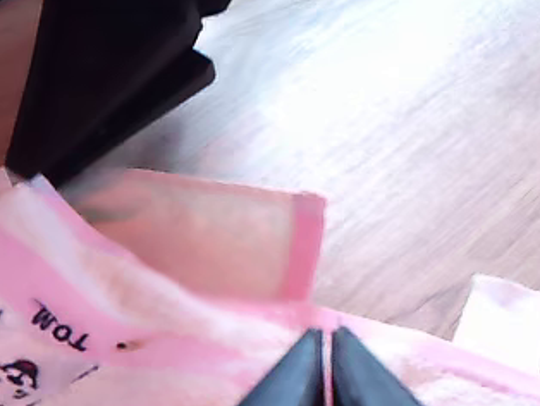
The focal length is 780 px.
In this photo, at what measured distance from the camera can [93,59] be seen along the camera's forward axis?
0.886ft

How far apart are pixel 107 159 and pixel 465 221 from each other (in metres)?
0.156

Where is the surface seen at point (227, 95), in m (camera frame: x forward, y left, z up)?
(0.388, 0.021, 0.054)

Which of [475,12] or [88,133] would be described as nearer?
[88,133]

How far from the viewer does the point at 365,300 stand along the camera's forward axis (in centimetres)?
28.1

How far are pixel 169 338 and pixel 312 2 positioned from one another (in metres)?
0.282

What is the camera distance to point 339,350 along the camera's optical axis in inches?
4.80

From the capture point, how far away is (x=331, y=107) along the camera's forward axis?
1.246 feet

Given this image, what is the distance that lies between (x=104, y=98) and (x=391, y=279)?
122mm

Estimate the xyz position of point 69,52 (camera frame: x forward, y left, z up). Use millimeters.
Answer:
(271, 69, 52)

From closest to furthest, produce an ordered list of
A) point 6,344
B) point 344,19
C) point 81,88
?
point 6,344 → point 81,88 → point 344,19

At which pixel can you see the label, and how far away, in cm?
[33,355], 23.0 cm

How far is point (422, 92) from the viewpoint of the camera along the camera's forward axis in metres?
0.390

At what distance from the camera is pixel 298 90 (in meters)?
0.391

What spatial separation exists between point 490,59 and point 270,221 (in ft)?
0.624

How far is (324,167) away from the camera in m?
0.342

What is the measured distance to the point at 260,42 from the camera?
0.429 metres

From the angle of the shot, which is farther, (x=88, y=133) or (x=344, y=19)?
(x=344, y=19)
